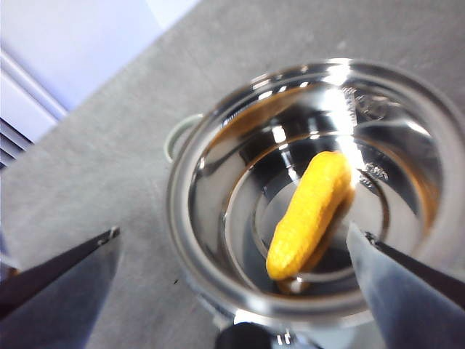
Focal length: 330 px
Question: Estimate the left/right move needed to align the gripper with the yellow corn.
Answer: right: 61 millimetres

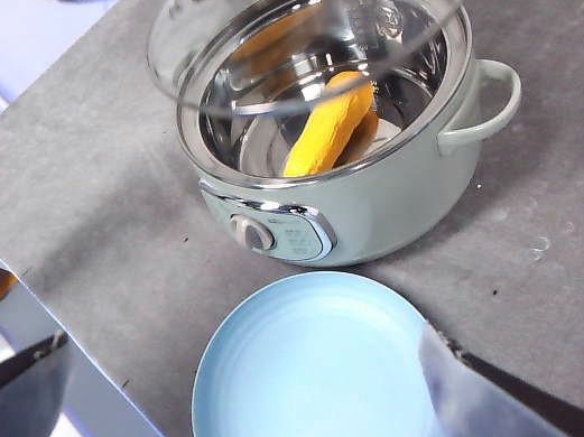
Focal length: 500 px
Question: Estimate the left/right move needed to align the gripper with the yellow corn at pixel column 331, row 126.
Answer: right: 69 millimetres

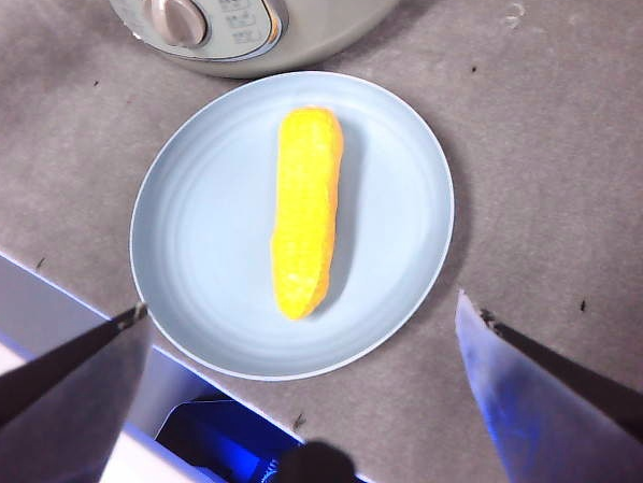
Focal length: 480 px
Question: Estimate the left/right move needed to align the gripper with the plate at pixel column 201, row 235.
Answer: left: 69 millimetres

